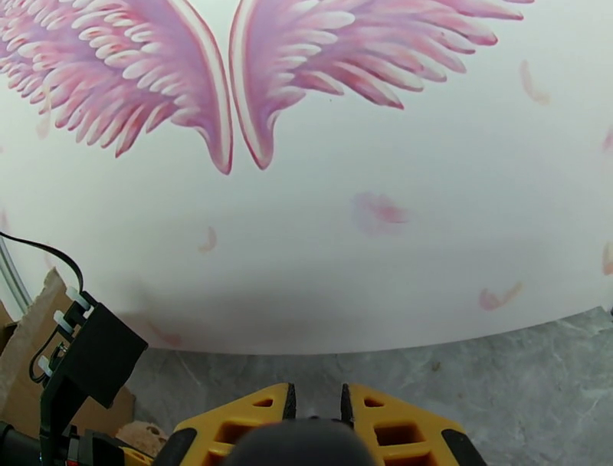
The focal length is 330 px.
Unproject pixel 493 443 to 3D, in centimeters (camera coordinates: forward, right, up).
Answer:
(25.3, 19.6, -23.0)

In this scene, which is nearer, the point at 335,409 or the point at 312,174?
the point at 312,174

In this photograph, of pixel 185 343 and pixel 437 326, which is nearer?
pixel 437 326

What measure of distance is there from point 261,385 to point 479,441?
0.928 ft

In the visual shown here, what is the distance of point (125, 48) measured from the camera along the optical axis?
262mm

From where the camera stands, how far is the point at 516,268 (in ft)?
1.149

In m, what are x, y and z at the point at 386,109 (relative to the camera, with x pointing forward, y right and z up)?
(0.286, 0.067, 0.119)

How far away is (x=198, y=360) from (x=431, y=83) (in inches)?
18.49

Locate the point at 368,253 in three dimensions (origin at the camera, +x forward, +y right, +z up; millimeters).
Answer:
(355, 57, -20)

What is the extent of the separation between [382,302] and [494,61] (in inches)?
12.04

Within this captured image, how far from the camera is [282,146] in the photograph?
0.309 meters

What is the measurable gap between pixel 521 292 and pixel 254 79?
41.5 cm

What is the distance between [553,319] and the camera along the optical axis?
1.258 ft

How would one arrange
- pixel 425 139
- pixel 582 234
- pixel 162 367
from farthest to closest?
1. pixel 162 367
2. pixel 582 234
3. pixel 425 139

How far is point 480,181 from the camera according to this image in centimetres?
30.8

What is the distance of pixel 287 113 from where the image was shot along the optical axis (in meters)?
0.294

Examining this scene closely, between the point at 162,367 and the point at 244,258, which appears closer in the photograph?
the point at 244,258

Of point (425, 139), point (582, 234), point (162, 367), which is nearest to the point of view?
point (425, 139)

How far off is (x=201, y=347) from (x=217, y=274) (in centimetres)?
14.8

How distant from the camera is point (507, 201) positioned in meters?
0.314

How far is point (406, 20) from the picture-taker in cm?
24.3

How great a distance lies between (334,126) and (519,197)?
0.223 m

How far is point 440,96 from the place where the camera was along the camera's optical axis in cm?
27.4
